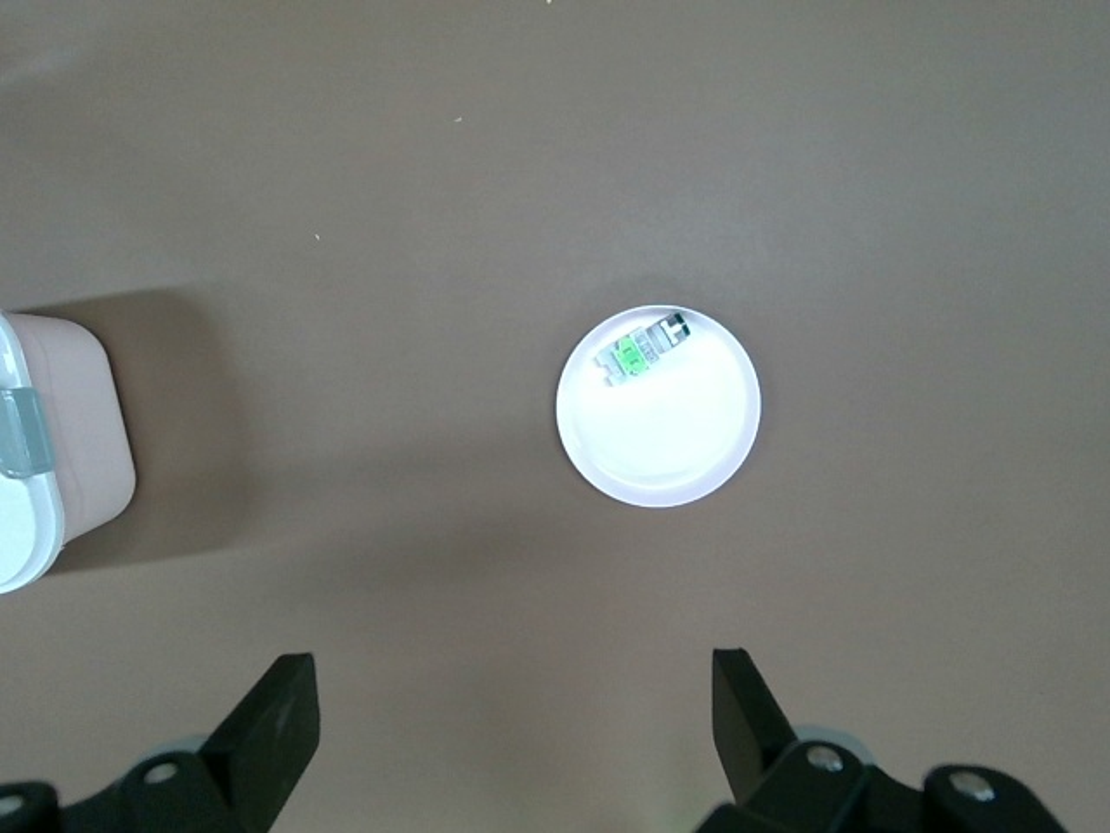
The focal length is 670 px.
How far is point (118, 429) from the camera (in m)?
0.627
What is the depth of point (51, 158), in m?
0.617
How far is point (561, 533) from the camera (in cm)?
64.6
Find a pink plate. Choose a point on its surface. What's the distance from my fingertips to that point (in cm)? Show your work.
Where the fingertips would meet: pixel (514, 663), depth: about 16.4 cm
Pink plate: pixel (668, 443), depth: about 62.7 cm
Forward = object depth - fingertip depth = 62.7 - 16.4 = 46.3 cm
Right of the fingertips: about 11.3 cm
Down from the fingertips: about -3.7 cm
Distance = sqrt(forward^2 + right^2 + down^2) = sqrt(46.3^2 + 11.3^2 + (-3.7)^2) = 47.8 cm
